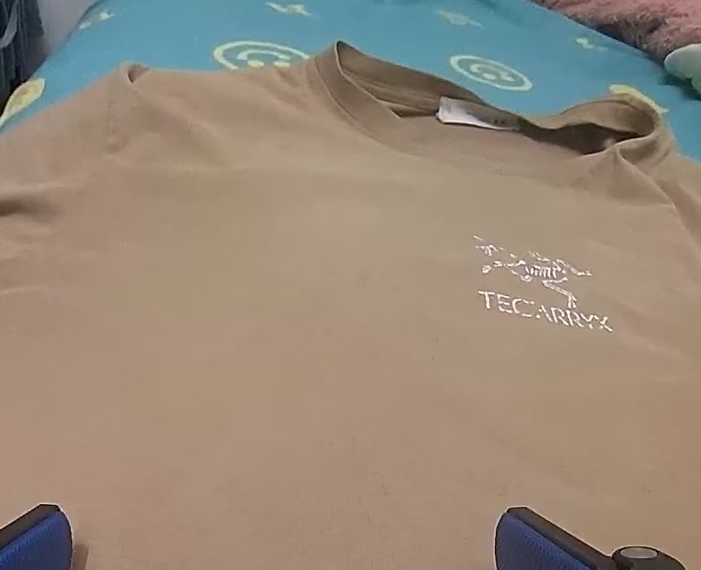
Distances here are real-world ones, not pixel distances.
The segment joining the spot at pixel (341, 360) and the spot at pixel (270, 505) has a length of 2.5 inches.
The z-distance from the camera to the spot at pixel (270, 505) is 7.3 inches.
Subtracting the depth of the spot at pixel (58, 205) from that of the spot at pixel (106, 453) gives -3.8 inches.
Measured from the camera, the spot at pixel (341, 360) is 9.2 inches away.
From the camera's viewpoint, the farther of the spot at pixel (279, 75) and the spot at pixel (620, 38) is the spot at pixel (620, 38).
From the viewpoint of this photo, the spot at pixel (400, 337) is 9.8 inches away.
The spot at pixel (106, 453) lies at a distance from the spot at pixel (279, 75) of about 11.8 inches.
